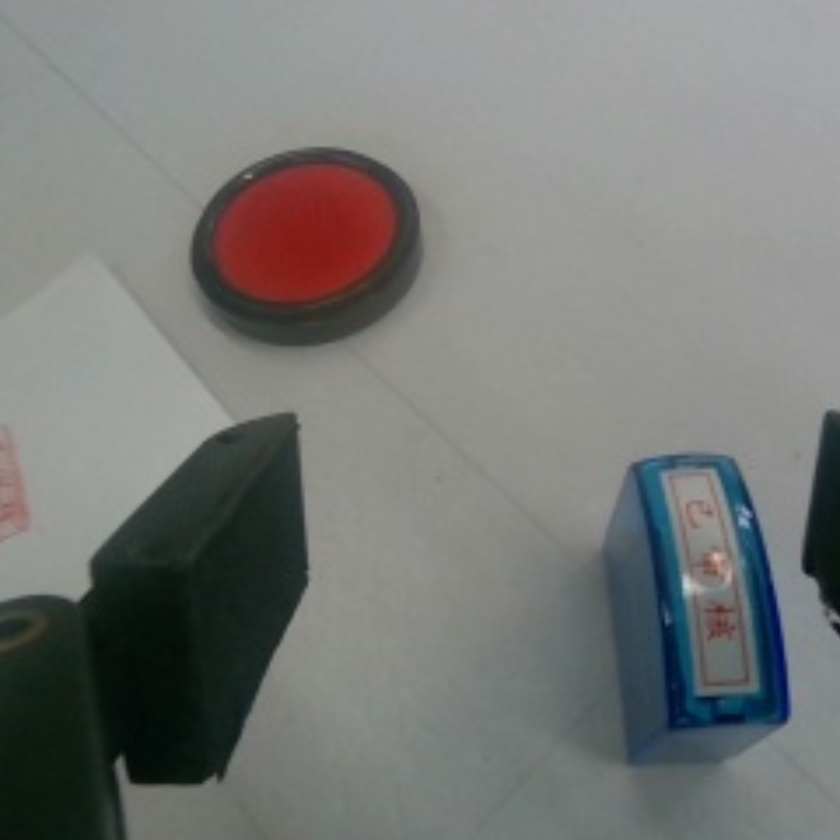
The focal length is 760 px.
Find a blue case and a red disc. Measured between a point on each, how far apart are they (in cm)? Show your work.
Blue case: at (698, 635), depth ≈ 12.1 cm
Red disc: at (306, 225), depth ≈ 22.9 cm
Gap in the image plane ≈ 12.8 cm
Depth gap = 22.9 − 12.1 = 10.8 cm
Distance = √(gap in the image plane² + depth gap²) = √(12.8² + 10.8²) = 16.7 cm
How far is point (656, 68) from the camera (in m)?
0.272
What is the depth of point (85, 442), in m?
0.210
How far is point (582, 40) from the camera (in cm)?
28.2
